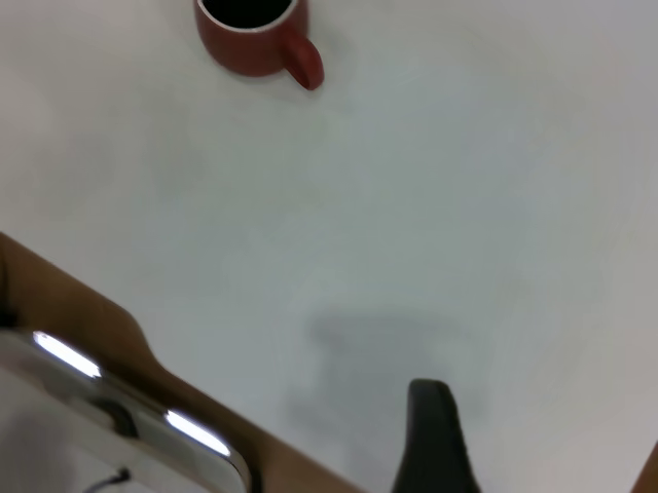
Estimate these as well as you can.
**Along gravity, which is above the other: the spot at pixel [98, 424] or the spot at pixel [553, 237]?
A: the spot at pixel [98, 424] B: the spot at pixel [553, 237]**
A

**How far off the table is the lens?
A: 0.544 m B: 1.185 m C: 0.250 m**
A

